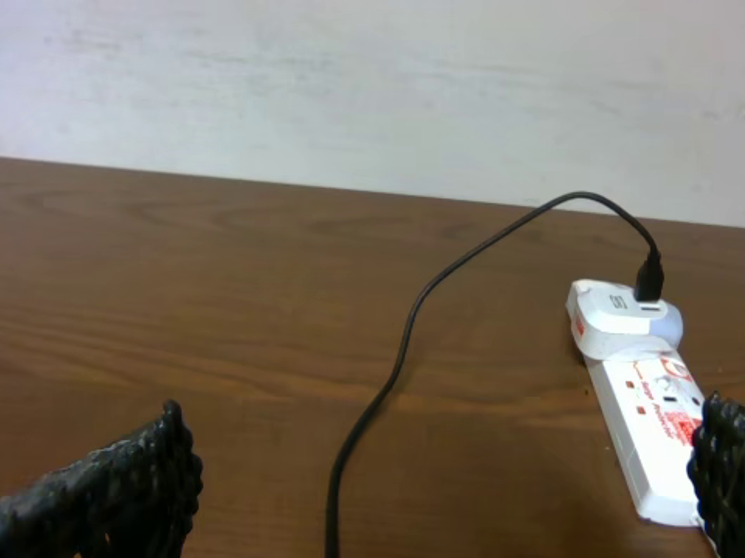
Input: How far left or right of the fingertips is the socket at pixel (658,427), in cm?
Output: 12.9 centimeters to the right
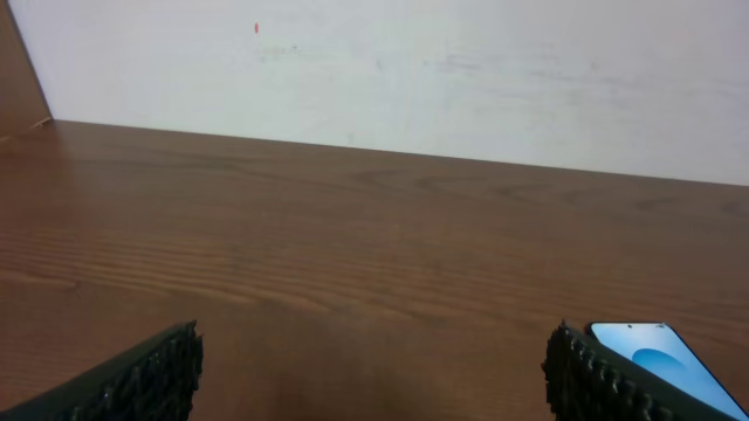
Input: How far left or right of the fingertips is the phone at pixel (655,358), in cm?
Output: 21.7 centimeters to the right
